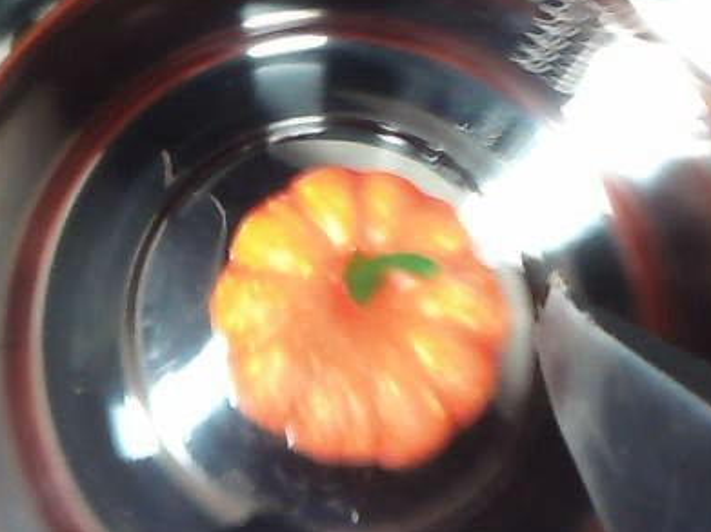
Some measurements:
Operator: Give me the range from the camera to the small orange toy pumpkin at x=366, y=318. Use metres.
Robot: 0.198 metres from the camera.
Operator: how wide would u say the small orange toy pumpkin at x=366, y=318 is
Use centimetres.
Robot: It's about 7.2 centimetres across.
